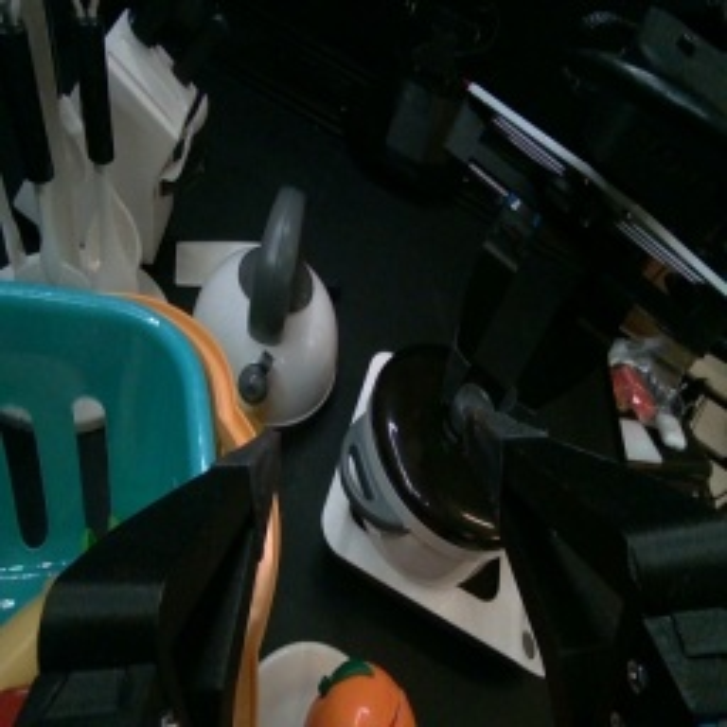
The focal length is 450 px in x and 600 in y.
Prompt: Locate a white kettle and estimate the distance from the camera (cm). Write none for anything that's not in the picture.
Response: (279, 308), 28.5 cm

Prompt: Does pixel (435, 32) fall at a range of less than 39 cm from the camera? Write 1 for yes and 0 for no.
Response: 0

